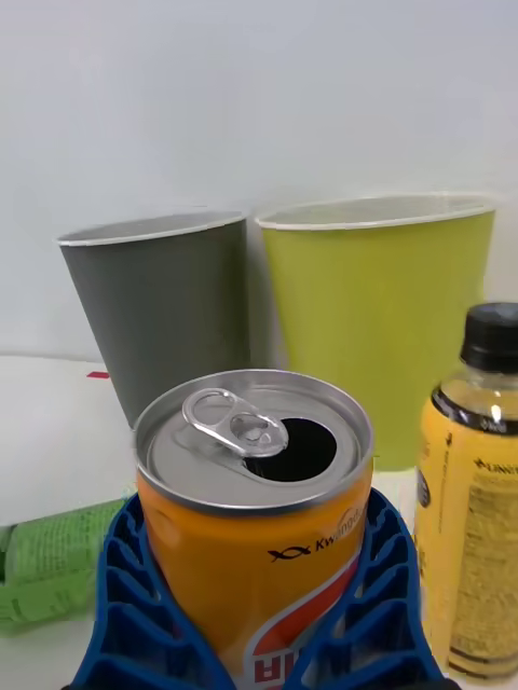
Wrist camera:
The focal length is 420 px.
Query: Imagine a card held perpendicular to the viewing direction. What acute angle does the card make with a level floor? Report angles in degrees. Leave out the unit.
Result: 67
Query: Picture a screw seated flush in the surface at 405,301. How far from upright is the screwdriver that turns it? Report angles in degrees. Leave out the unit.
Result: 82
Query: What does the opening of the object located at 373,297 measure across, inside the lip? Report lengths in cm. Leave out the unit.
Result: 18.2
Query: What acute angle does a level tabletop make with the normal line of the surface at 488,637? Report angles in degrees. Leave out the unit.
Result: 1
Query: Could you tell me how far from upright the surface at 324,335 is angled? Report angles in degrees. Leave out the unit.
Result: 7
